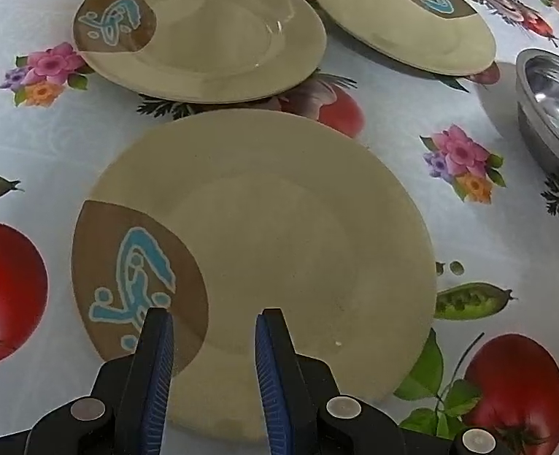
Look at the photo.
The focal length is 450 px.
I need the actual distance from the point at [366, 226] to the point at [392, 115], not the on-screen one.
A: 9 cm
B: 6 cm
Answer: A
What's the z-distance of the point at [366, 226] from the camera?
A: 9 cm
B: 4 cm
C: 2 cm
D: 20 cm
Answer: D
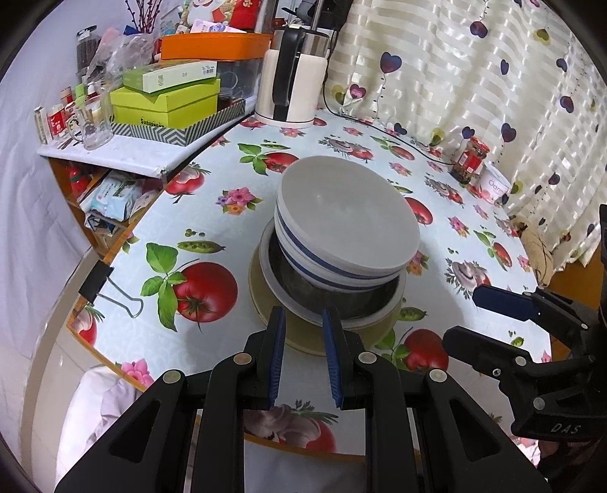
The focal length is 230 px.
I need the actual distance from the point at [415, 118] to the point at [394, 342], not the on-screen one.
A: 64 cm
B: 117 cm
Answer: A
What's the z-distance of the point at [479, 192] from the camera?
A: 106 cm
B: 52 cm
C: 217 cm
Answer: B
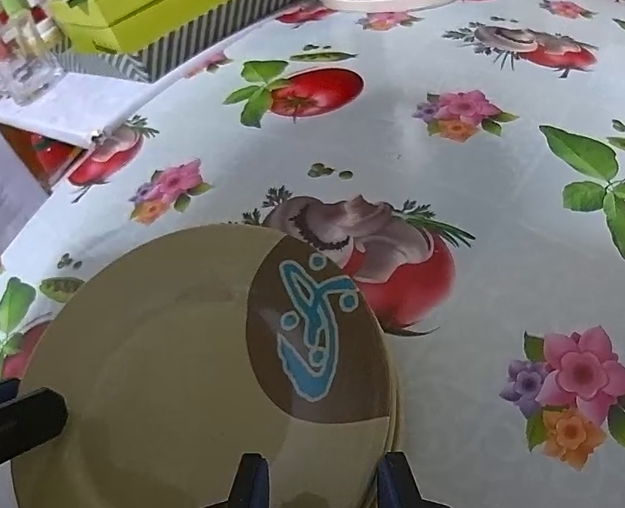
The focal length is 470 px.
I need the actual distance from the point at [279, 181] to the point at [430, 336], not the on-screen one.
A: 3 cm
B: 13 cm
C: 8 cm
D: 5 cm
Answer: B
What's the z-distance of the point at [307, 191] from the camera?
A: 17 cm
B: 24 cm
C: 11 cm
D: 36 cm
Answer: B
